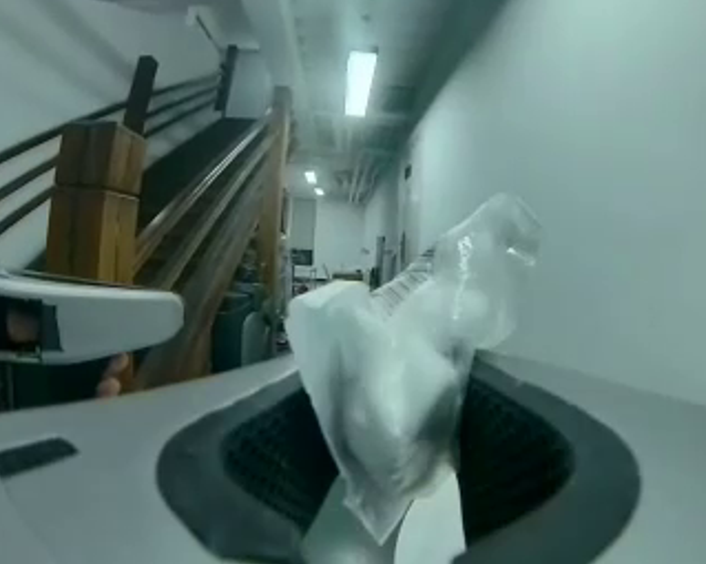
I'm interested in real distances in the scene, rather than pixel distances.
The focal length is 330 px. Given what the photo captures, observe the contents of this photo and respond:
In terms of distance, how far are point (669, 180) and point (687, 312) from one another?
270 millimetres

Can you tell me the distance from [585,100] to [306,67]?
2.547m

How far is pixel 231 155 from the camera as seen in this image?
154.8 cm

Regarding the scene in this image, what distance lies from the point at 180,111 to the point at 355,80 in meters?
2.383

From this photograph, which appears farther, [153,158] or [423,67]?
[153,158]

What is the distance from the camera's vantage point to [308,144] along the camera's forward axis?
402.6 centimetres

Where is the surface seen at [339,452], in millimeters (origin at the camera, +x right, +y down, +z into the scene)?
(-5, 50, 98)

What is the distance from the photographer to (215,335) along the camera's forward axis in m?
1.939

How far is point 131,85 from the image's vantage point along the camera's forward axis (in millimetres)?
2451

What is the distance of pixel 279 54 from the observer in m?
2.043

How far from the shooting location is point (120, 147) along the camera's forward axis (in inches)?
25.84

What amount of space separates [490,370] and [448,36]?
8.357 feet

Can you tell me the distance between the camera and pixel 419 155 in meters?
2.783

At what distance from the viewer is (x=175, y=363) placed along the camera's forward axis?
1.394 metres

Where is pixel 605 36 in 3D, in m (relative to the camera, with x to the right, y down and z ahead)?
(0.651, -0.600, 0.554)

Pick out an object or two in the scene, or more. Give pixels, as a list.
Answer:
- wad (390, 381)

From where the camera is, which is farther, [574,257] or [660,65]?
[574,257]

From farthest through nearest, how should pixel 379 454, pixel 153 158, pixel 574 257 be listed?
pixel 153 158
pixel 574 257
pixel 379 454
